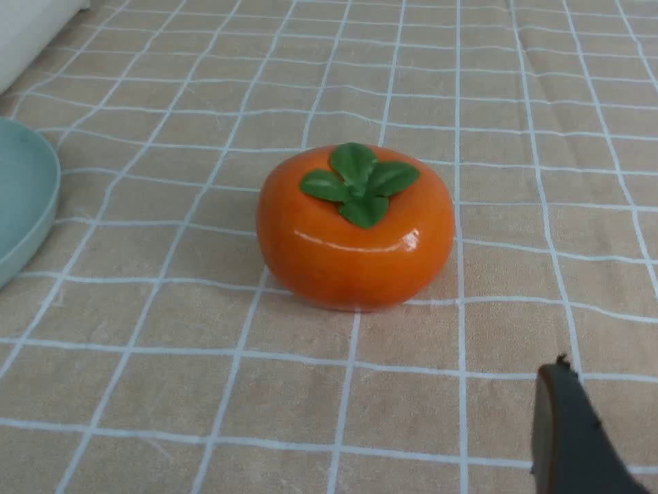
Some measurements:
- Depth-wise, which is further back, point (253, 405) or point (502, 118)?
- Point (502, 118) is further.
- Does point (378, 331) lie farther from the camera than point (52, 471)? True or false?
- true
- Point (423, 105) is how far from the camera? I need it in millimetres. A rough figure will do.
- Looks like 427 millimeters.
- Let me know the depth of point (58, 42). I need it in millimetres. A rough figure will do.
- 515 millimeters from the camera.
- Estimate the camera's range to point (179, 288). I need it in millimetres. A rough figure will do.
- Point (179, 288) sits about 304 millimeters away.
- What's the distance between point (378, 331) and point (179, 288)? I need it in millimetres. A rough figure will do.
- Estimated: 99 millimeters.
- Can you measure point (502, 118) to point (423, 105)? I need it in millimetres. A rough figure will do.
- 55 millimeters
